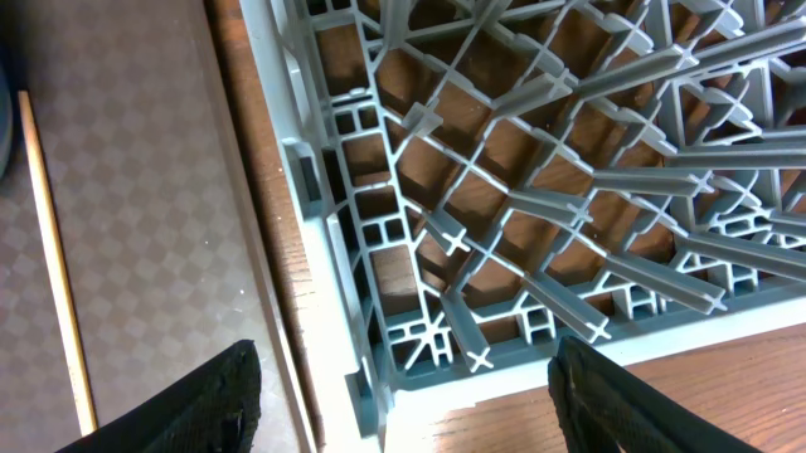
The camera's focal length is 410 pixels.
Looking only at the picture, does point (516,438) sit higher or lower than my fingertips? Point (516,438) is lower in the picture.
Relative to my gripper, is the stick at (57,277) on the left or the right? It's left for the stick at (57,277).
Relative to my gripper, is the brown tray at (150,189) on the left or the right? It's left for the brown tray at (150,189).
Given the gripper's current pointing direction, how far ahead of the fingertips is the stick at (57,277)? About 14.2 cm, forward only.
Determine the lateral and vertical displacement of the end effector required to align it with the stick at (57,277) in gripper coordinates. Go 21.4 cm left and 6.3 cm down.
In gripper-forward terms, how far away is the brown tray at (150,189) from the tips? About 16.1 cm along the axis.
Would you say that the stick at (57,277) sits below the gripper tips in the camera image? No.
